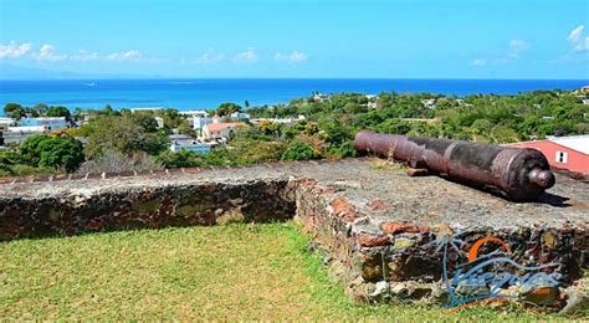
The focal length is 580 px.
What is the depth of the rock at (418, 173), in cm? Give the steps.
Opposite edges: (405, 172), (429, 172)
Physical size ≈ 24.6 cm
Apparent size = 429 - 405 = 24 px
Distance from the camera = focal length · physical size / apparent size = 580 · 24.6 / 24 = 594.5 cm
